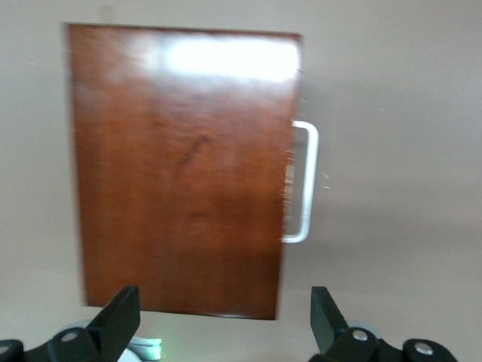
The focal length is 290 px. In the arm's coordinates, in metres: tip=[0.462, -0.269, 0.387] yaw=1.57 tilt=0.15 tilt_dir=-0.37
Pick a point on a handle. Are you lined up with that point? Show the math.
Handle: pixel (302, 230)
Going straight down, the gripper lands at: (243, 200)
Gap right in the picture ≈ 0.083 m
Gap up in the picture ≈ -0.072 m
Picture right, in the arm's axes = (cos(yaw), sin(yaw)) = (cos(1.57), sin(1.57)) = (0.001, 1.000)
Picture up, in the arm's axes = (-sin(yaw), cos(yaw)) = (-1.000, 0.001)
Move = gap right × picture right + gap up × picture up = 0.083 × (0.001, 1.000) + (-0.072) × (-1.000, 0.001) = (0.072, 0.083) m
New position = tip + move = (0.462, -0.269) + (0.072, 0.083) = (0.534, -0.186) m
Distance to move = √(0.072² + 0.083²) = 0.110 m
Lined up (within 0.02 m)? 0.110 ≥ 0.02, so no
